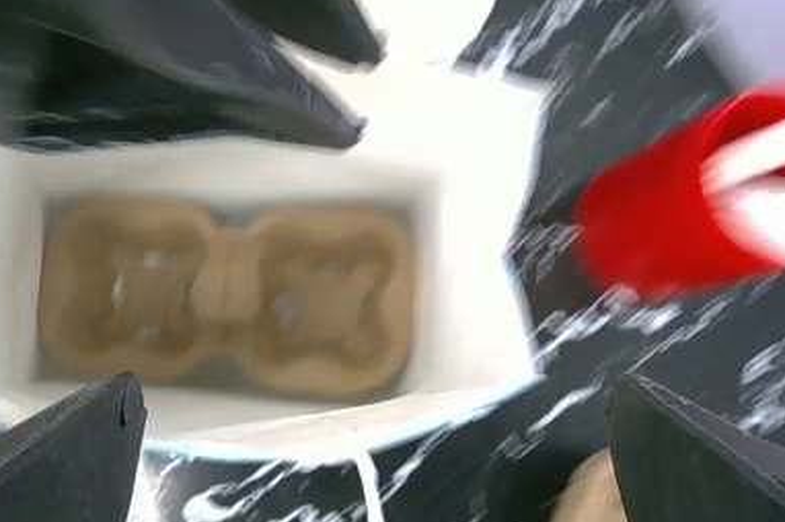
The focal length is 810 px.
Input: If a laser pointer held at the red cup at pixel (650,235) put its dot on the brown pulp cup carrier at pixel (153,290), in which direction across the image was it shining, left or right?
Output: left
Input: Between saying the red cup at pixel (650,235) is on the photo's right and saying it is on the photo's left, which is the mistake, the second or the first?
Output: the second
